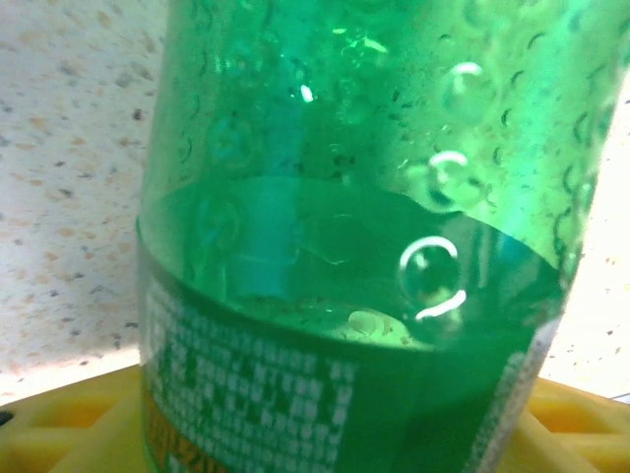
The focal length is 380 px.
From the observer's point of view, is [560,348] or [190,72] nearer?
[190,72]

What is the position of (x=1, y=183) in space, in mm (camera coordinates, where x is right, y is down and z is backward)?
(-68, -11, -83)

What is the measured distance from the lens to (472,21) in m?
0.078

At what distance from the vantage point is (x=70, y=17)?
0.238ft

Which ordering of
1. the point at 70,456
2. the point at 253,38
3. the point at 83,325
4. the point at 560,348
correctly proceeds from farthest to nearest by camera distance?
the point at 560,348 > the point at 83,325 > the point at 253,38 > the point at 70,456

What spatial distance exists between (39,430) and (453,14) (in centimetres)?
10.4

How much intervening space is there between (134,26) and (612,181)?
0.122 meters

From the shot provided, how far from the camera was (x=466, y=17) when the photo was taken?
7.8cm

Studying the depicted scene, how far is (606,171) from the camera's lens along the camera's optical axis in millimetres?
101

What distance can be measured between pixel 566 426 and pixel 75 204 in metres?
0.110

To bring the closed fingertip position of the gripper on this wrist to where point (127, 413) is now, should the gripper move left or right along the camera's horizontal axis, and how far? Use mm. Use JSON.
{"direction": "left", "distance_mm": 33}

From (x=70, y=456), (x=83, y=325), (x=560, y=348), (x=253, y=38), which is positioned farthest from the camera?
(x=560, y=348)

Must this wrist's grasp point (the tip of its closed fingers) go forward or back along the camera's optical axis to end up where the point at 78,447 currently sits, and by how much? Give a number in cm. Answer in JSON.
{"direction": "back", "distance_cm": 3.8}

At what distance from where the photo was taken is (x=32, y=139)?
8.0cm

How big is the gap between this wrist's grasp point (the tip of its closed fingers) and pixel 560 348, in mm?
86

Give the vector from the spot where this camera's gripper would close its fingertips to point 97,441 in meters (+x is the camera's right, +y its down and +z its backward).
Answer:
(-0.033, -0.004, 0.037)

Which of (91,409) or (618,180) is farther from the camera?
(618,180)

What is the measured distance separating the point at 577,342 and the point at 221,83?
13.4 cm

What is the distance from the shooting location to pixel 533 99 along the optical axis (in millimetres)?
87

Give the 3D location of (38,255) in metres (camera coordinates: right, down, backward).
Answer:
(-0.065, 0.005, -0.090)

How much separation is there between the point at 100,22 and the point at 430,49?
0.216ft

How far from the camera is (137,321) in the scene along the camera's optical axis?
3.93 inches

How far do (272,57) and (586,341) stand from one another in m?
0.131

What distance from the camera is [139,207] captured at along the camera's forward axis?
8.8 cm

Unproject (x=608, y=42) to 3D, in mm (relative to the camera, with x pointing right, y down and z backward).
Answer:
(66, -43, -85)

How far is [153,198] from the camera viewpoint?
0.083 m
